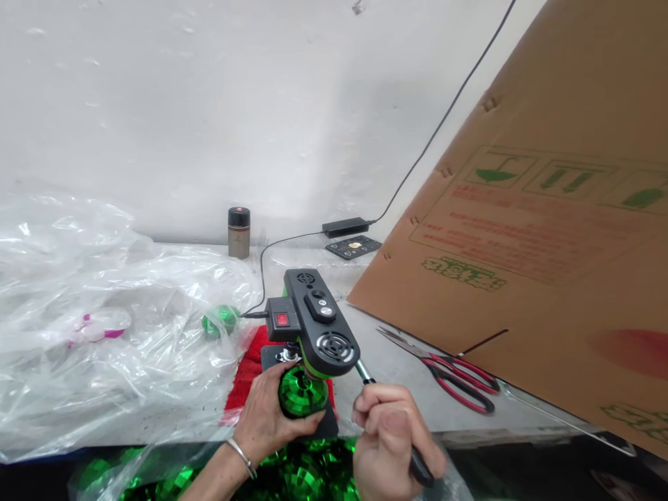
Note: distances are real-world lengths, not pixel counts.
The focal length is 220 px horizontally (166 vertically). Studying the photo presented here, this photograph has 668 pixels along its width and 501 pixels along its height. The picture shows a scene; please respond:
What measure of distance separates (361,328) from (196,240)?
64.9cm

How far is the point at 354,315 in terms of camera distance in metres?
0.546

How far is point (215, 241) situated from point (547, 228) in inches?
30.60

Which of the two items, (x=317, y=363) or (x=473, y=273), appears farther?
(x=473, y=273)

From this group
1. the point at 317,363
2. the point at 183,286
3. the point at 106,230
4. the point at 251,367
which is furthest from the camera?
the point at 106,230

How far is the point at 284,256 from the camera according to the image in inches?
19.43

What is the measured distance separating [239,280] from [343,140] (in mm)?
563

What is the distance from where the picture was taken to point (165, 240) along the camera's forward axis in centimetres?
64.8

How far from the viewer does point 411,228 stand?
1.365 ft

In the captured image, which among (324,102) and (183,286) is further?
(324,102)

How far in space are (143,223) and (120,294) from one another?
0.348 m

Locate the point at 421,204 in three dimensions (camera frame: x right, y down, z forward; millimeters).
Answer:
(130, -97, 393)

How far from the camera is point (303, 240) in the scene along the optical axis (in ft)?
1.917

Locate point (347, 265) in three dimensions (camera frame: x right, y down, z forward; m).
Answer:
(0.027, 0.047, 0.533)

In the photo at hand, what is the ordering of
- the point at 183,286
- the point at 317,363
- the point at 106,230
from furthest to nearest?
1. the point at 106,230
2. the point at 183,286
3. the point at 317,363

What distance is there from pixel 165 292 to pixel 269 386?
0.355 metres

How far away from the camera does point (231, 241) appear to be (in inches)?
22.98

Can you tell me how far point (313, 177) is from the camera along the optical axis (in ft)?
2.191

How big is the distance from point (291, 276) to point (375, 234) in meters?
0.442

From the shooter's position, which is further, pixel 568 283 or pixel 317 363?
pixel 568 283

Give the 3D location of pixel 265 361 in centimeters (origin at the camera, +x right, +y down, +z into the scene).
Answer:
(-11.9, 25.6, 36.1)

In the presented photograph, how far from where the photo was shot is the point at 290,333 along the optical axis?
0.744ft

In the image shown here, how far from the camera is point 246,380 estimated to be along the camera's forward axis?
33.4 centimetres
